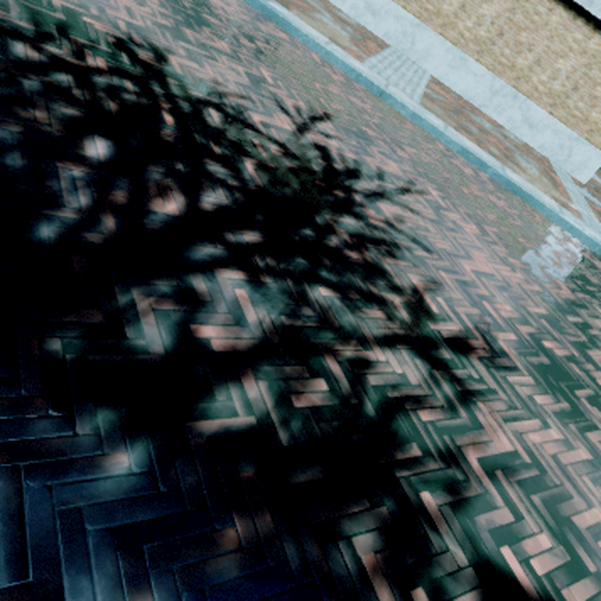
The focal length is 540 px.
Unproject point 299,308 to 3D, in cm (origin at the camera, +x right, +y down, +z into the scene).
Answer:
(0, 3, 323)

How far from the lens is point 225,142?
4298 mm

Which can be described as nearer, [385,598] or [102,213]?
[385,598]

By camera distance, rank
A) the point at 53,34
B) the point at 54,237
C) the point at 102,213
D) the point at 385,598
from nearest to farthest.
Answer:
the point at 385,598
the point at 54,237
the point at 102,213
the point at 53,34

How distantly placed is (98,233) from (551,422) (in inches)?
129

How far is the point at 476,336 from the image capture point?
14.0ft

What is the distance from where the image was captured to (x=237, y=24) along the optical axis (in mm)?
7203

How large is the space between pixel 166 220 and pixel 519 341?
3.15 meters

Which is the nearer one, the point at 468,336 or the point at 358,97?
the point at 468,336

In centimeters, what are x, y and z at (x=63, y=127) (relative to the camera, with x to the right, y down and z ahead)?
(-144, -107, 321)

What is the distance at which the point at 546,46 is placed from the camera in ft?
41.9

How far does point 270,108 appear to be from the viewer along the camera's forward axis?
546cm

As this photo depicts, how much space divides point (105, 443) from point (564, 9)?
14.5m

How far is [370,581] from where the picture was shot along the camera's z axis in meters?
2.20

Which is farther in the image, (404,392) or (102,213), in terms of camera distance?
(404,392)

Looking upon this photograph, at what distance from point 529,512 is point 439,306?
1663 mm

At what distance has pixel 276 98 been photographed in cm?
579

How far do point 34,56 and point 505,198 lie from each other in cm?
692

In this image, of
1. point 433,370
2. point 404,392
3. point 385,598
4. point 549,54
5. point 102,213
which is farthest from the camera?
point 549,54

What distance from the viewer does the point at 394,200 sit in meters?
5.50

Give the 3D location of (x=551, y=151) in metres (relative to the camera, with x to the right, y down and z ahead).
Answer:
(6.57, -3.96, 13.81)

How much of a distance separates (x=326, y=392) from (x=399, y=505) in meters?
0.62

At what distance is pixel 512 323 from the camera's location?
15.9 feet
